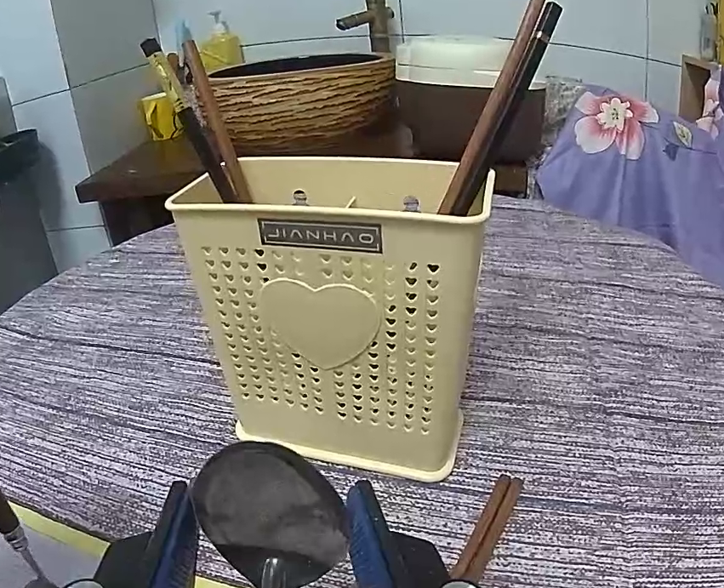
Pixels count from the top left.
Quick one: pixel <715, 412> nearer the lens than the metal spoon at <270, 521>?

no

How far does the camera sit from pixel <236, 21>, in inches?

Roughly 44in from the viewpoint.

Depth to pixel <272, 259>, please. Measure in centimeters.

About 22cm.

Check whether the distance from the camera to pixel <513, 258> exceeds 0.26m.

yes

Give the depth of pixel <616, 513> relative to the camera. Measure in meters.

Depth: 0.24m.

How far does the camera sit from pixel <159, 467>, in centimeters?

28cm from the camera.

